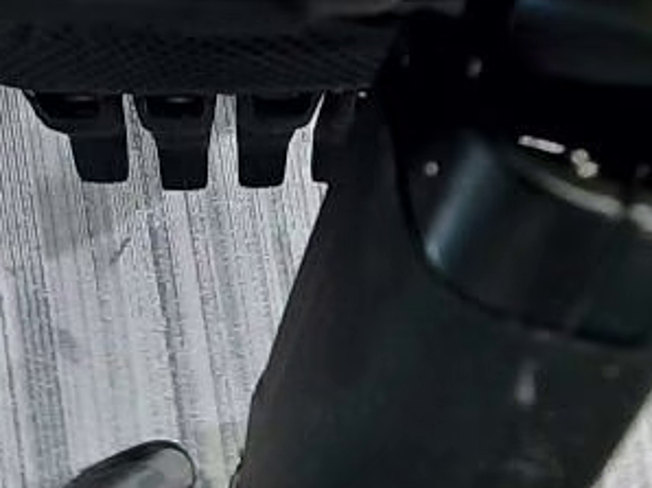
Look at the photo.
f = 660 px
How far off is the spot at pixel column 467, row 401 from whoever took this picture?
Answer: Looks like 2 inches.
Need depth of the spot at pixel column 184, row 436 from the camera.
Answer: 23 inches from the camera.
farther from camera: the spot at pixel column 114, row 134 than the spot at pixel column 97, row 443?
Answer: no
Please tell me the depth of the spot at pixel column 127, row 208 as seen from the camera.
Answer: Roughly 24 inches.
From where this photo was taken, how far away is the spot at pixel column 215, row 362?
Answer: Roughly 24 inches from the viewpoint.
The spot at pixel column 97, row 443 to the spot at pixel column 184, row 436, how far?
Answer: About 3 inches, straight-line.
